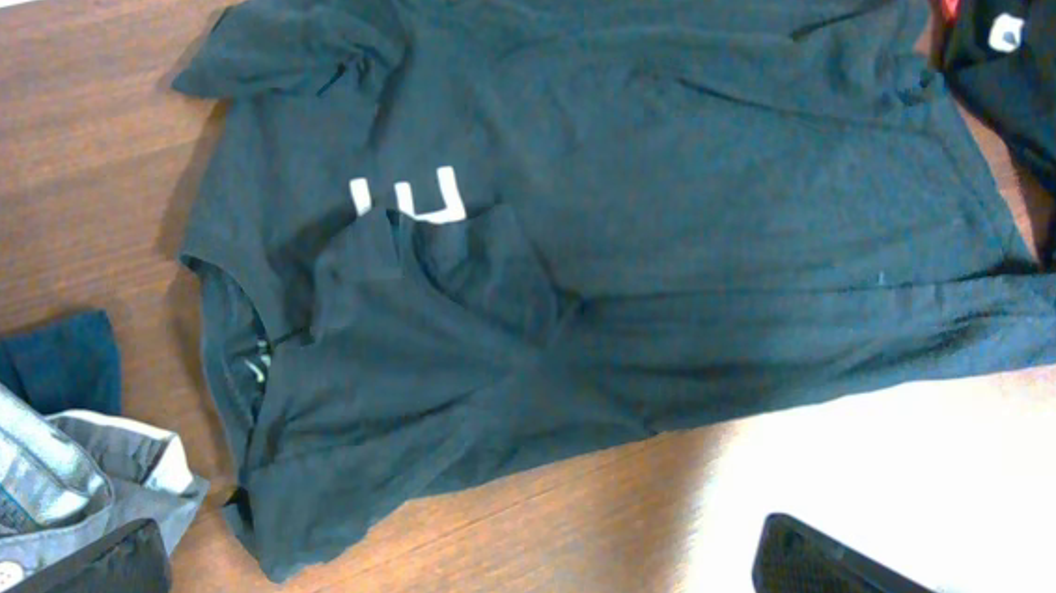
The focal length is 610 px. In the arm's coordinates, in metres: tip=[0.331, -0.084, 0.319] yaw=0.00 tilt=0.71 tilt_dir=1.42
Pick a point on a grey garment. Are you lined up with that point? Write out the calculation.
Grey garment: pixel (2, 483)
Spot straight below the gripper: (402, 503)
Gap right in the image ~ -0.207 m
Gap up in the image ~ 0.008 m
Image right, in the arm's axes = (cos(yaw), sin(yaw)) = (cos(0.00), sin(0.00)) = (1.000, 0.000)
Image up, in the arm's axes = (-sin(yaw), cos(yaw)) = (0.000, 1.000)
Move = gap right * image right + gap up * image up = -0.207 * (1.000, 0.000) + 0.008 * (0.000, 1.000) = (-0.207, 0.008) m
New position = tip + move = (0.331, -0.084) + (-0.207, 0.008) = (0.124, -0.076) m
Distance to move = sqrt((-0.207)**2 + 0.008**2) = 0.207 m
Lined up (within 0.02 m)? 0.207 >= 0.02, so no
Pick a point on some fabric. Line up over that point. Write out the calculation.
Fabric: pixel (590, 222)
Spot straight below the gripper: (402, 503)
Gap right in the image ~ 0.138 m
Gap up in the image ~ 0.211 m
Image right, in the arm's axes = (cos(yaw), sin(yaw)) = (cos(0.00), sin(0.00)) = (1.000, 0.000)
Image up, in the arm's axes = (-sin(yaw), cos(yaw)) = (0.000, 1.000)
Move = gap right * image right + gap up * image up = 0.138 * (1.000, 0.000) + 0.211 * (0.000, 1.000) = (0.138, 0.211) m
New position = tip + move = (0.331, -0.084) + (0.138, 0.211) = (0.469, 0.127) m
Distance to move = sqrt(0.138**2 + 0.211**2) = 0.252 m
Lined up before the move (within 0.02 m)? 0.252 >= 0.02, so no
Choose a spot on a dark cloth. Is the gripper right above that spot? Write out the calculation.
Dark cloth: pixel (56, 362)
Spot straight below the gripper: (402, 503)
Gap right in the image ~ -0.223 m
Gap up in the image ~ 0.083 m
Image right, in the arm's axes = (cos(yaw), sin(yaw)) = (cos(0.00), sin(0.00)) = (1.000, 0.000)
Image up, in the arm's axes = (-sin(yaw), cos(yaw)) = (0.000, 1.000)
Move = gap right * image right + gap up * image up = -0.223 * (1.000, 0.000) + 0.083 * (0.000, 1.000) = (-0.223, 0.083) m
New position = tip + move = (0.331, -0.084) + (-0.223, 0.083) = (0.108, -0.001) m
Distance to move = sqrt((-0.223)**2 + 0.083**2) = 0.238 m
Lined up (within 0.02 m)? 0.238 >= 0.02, so no
